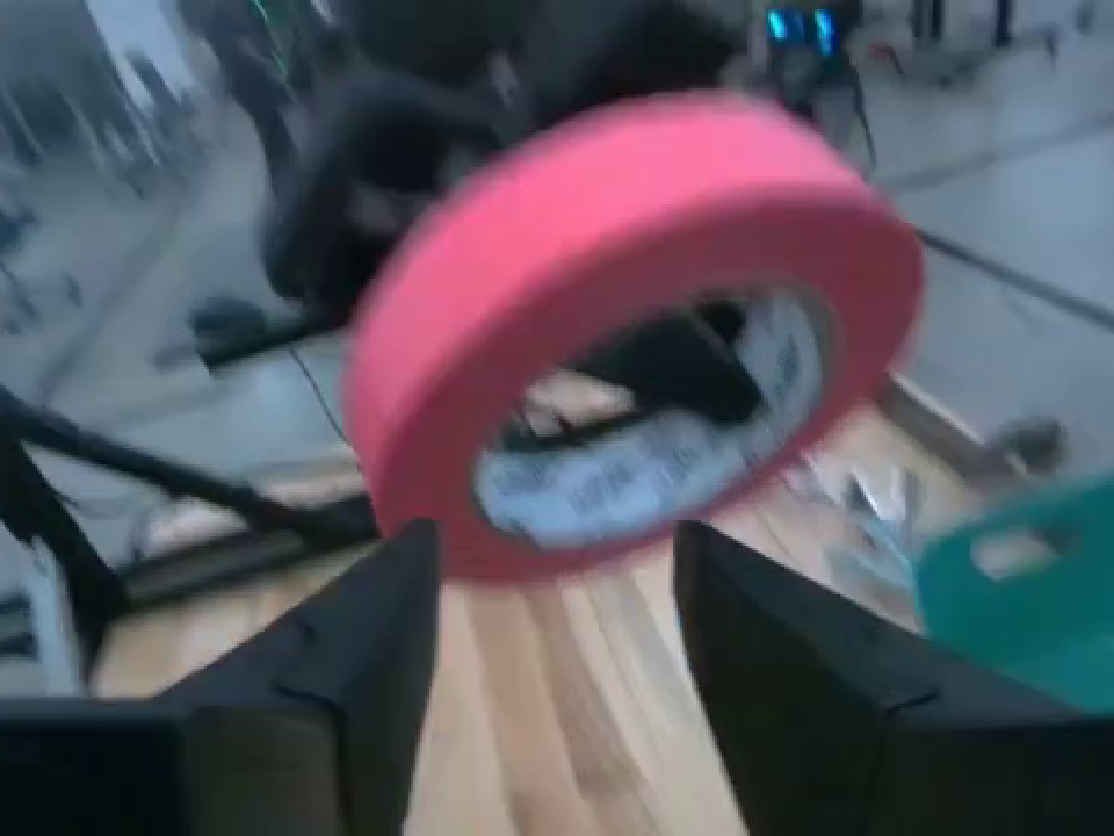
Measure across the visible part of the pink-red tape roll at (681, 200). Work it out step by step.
Real size ≈ 9.6 cm
Edges: (359, 451), (882, 201)
Size in the image = √((882 - 359)² + (451 - 201)²) = 580 px
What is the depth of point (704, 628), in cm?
9.1
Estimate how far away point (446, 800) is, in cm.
46.9
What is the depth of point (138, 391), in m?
3.163
